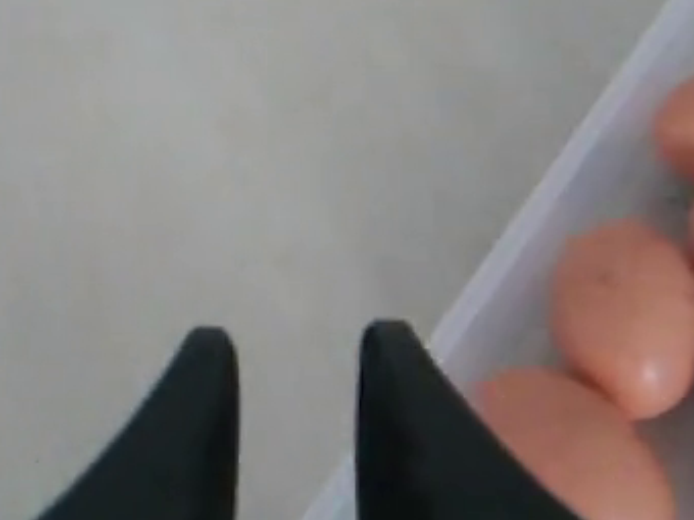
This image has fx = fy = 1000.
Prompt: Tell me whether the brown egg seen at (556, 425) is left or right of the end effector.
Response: Right

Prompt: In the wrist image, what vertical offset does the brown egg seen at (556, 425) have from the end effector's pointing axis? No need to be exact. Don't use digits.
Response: Nine centimetres down

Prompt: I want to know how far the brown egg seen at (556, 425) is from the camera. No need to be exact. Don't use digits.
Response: Twenty-six centimetres

